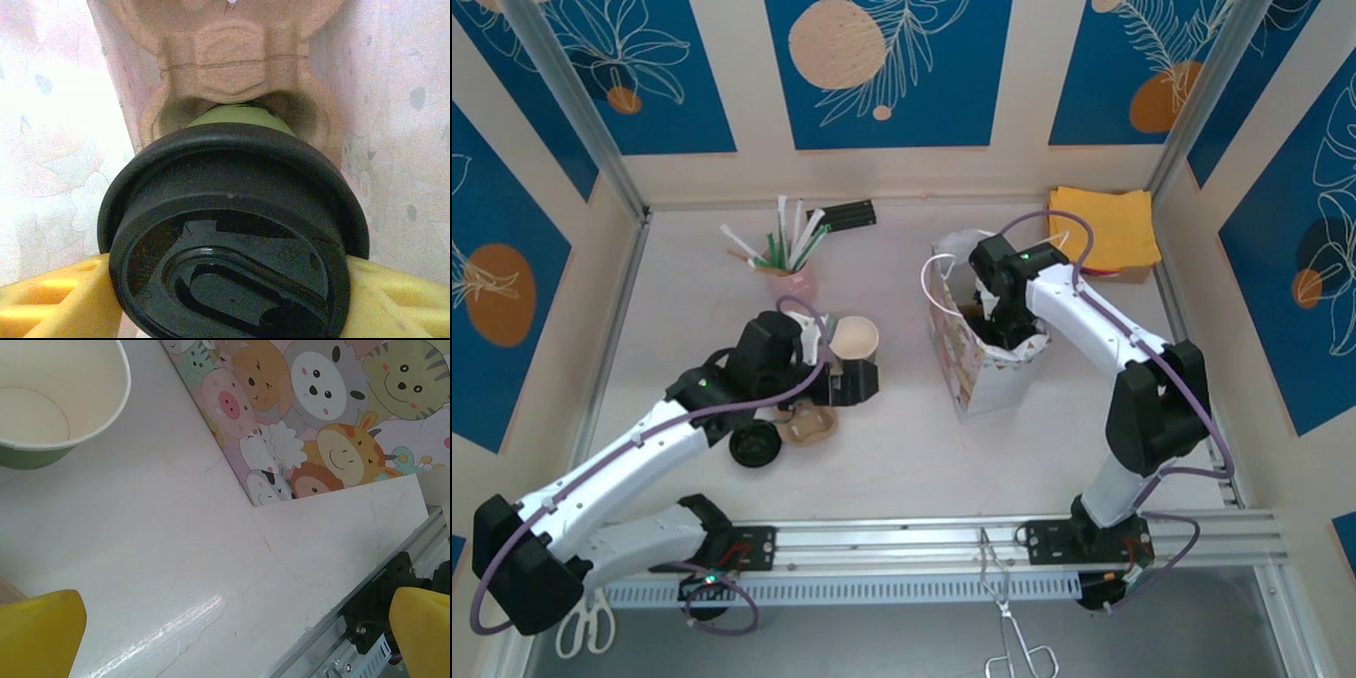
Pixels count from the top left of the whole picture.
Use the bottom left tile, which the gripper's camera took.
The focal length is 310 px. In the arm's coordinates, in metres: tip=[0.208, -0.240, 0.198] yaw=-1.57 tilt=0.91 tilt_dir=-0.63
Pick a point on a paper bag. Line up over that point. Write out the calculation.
Paper bag: at (333, 397)
Spot straight below the gripper: (93, 582)
Gap right in the image ≈ 0.115 m
Gap up in the image ≈ 0.127 m
Image right, in the arm's axes = (cos(yaw), sin(yaw)) = (cos(-1.57), sin(-1.57)) = (0.001, -1.000)
Image up, in the arm's axes = (-sin(yaw), cos(yaw)) = (1.000, 0.001)
Move = gap right × image right + gap up × image up = 0.115 × (0.001, -1.000) + 0.127 × (1.000, 0.001) = (0.127, -0.115) m
Target = tip + move = (0.208, -0.240) + (0.127, -0.115) = (0.335, -0.355) m
Distance to move = √(0.127² + (-0.115)²) = 0.171 m
Lined up to begin with (within 0.02 m)? 0.171 ≥ 0.02, so no
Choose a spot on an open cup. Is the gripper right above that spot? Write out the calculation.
Open cup: at (44, 390)
Spot straight below the gripper: (93, 582)
Gap right in the image ≈ -0.052 m
Gap up in the image ≈ 0.138 m
Image right, in the arm's axes = (cos(yaw), sin(yaw)) = (cos(-1.57), sin(-1.57)) = (0.001, -1.000)
Image up, in the arm's axes = (-sin(yaw), cos(yaw)) = (1.000, 0.001)
Move = gap right × image right + gap up × image up = -0.052 × (0.001, -1.000) + 0.138 × (1.000, 0.001) = (0.138, 0.052) m
Target = tip + move = (0.208, -0.240) + (0.138, 0.052) = (0.346, -0.188) m
Distance to move = √(0.138² + 0.052²) = 0.147 m
Lined up (within 0.02 m)? 0.147 ≥ 0.02, so no
